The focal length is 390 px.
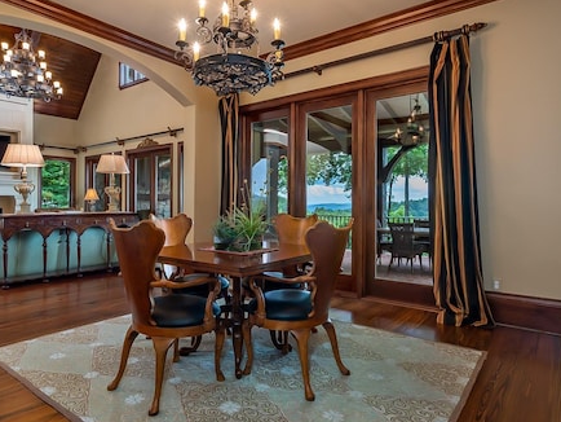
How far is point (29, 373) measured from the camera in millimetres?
2323

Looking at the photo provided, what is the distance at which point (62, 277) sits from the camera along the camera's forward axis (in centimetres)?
519

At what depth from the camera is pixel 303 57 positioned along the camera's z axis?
4.91m

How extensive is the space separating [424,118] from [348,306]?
2126 mm

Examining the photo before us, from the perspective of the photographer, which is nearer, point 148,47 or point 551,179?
point 551,179

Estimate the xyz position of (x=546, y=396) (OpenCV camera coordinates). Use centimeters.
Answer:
(146, 103, 229)

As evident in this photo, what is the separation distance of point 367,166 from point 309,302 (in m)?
2.45

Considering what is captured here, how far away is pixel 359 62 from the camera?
4.43 m

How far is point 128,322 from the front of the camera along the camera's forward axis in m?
3.36

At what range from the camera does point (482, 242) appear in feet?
12.3

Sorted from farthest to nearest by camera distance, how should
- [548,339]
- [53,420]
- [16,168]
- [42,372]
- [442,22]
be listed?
[16,168] > [442,22] > [548,339] > [42,372] > [53,420]

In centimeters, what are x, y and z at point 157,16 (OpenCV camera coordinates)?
(-129, -203, 387)

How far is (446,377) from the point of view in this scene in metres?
2.51

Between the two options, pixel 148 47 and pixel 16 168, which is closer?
pixel 148 47

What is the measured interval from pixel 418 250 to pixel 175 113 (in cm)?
519

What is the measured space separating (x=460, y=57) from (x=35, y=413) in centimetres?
420

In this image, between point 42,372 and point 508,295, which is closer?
point 42,372

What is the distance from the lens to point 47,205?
30.7 ft

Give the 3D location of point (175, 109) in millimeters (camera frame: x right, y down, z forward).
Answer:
(-2058, -1969, 7263)

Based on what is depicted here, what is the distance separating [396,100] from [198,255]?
297 centimetres

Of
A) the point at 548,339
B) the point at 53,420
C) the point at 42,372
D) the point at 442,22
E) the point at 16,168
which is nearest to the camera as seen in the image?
the point at 53,420

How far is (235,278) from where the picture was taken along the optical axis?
2.59 meters

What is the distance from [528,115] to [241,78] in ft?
8.44
